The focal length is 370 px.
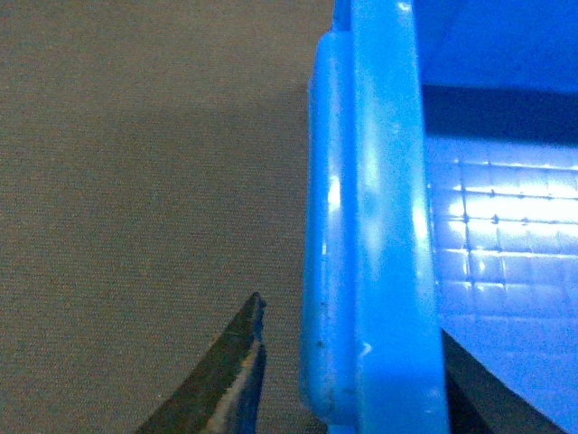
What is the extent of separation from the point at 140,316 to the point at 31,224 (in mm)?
95

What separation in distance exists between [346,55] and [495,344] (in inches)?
8.31

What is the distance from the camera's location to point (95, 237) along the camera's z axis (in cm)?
23.1

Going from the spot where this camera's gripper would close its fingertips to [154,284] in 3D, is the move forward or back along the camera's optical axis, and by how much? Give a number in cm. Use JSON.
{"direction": "forward", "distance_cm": 12.2}

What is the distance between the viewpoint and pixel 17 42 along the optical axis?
0.281 m

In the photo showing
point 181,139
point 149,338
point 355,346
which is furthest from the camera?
point 181,139

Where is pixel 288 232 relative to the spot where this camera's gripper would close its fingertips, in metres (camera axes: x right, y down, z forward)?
(-0.015, -0.017, 0.137)

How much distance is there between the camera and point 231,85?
0.276 meters

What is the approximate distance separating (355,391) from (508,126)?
0.274m

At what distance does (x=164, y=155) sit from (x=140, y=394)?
151 millimetres

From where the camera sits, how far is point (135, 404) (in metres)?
0.201

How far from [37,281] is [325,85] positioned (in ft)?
0.730

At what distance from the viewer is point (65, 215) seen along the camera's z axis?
9.23 inches

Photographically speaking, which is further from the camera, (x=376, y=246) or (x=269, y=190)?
(x=269, y=190)

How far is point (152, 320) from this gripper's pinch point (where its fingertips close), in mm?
153

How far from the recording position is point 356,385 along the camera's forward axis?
63 mm

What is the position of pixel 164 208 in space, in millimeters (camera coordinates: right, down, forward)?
(-87, -11, 239)

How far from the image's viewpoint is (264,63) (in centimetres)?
28.4

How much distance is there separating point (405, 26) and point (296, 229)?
0.165 meters

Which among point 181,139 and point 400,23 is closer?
point 400,23

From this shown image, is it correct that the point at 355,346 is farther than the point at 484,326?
No

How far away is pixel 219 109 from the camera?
26.8 centimetres

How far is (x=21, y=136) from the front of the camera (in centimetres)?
25.3

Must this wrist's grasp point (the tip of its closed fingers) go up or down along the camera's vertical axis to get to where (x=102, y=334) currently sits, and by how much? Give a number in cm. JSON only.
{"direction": "down", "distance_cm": 4.2}

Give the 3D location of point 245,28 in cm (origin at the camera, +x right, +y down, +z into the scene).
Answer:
(-4.3, -16.0, 29.6)

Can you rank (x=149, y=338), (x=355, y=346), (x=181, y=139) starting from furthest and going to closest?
(x=181, y=139) > (x=149, y=338) > (x=355, y=346)

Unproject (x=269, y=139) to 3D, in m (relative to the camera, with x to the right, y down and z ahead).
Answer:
(-0.020, -0.061, 0.261)
